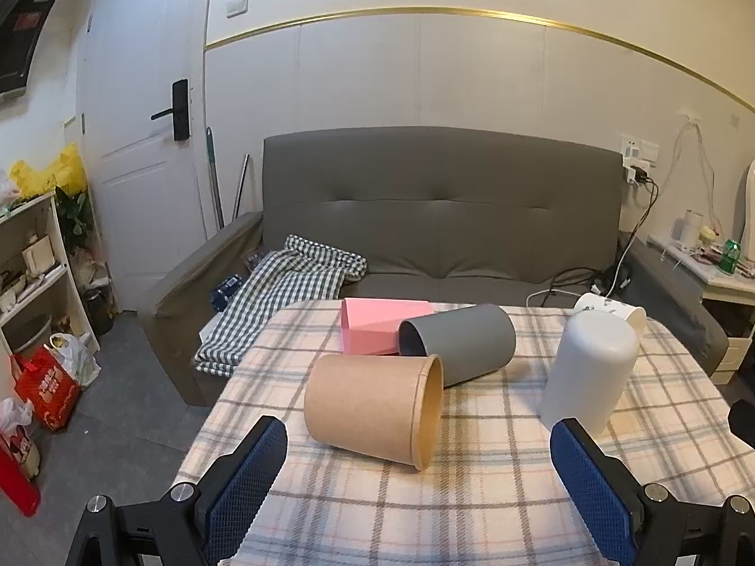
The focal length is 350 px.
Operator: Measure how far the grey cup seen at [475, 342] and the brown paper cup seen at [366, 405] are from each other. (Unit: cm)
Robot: Straight line: 13.1 centimetres.
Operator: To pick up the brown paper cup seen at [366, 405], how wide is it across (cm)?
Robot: 7.1 centimetres wide.
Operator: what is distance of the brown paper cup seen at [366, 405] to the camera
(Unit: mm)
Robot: Roughly 219 millimetres.
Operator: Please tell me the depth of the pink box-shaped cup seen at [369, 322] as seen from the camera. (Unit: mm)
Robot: Roughly 333 millimetres from the viewpoint.
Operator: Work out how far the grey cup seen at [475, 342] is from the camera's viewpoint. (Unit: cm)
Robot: Around 31.1 centimetres.
